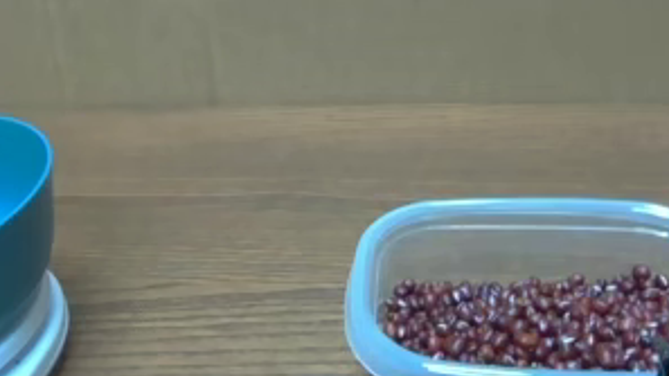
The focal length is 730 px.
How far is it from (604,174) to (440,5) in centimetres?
18.8

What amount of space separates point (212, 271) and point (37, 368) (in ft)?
0.39

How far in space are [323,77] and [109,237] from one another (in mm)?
246

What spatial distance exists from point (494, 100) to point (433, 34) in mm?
78

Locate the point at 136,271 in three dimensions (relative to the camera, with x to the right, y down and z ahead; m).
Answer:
(-0.119, 0.050, 0.440)

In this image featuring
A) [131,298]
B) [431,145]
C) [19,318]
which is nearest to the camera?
[19,318]

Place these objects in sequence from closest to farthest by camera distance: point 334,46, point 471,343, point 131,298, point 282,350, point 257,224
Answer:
point 471,343, point 282,350, point 131,298, point 257,224, point 334,46

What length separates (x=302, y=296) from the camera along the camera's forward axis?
16.28 inches

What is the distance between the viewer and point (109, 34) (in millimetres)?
633

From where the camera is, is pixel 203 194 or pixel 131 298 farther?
pixel 203 194

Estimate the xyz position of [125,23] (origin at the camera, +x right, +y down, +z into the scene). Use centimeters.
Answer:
(-18.5, -14.5, 62.6)

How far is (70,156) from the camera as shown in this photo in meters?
0.58

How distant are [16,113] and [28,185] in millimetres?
331

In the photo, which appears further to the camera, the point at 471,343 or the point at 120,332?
the point at 120,332

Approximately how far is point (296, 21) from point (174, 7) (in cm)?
10.7

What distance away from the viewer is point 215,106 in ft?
2.13

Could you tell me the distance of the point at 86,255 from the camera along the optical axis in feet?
1.50

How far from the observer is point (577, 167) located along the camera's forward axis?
20.53 inches

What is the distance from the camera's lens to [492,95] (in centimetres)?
62.3

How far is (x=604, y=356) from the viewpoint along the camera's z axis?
29.5cm

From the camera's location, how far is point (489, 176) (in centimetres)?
51.5

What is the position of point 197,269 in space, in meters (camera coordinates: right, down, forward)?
(-0.082, 0.048, 0.439)

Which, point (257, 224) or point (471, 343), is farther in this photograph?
point (257, 224)
